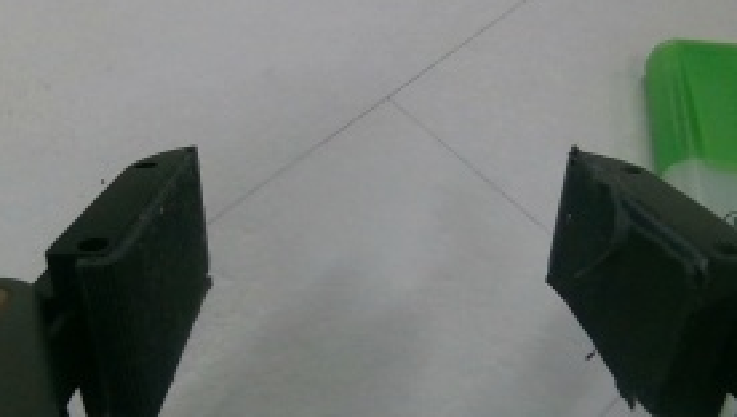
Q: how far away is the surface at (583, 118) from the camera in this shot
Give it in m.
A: The surface at (583, 118) sits about 0.162 m away.
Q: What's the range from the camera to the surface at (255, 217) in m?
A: About 0.145 m from the camera.
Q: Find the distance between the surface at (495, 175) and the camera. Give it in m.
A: 0.153 m, roughly.
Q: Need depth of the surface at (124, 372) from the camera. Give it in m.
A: It's roughly 0.077 m from the lens.
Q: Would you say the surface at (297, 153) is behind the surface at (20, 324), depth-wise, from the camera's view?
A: yes
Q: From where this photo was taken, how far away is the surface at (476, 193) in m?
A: It's 0.149 m away.
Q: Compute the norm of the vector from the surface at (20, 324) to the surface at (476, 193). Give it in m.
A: It comes to 0.108 m.
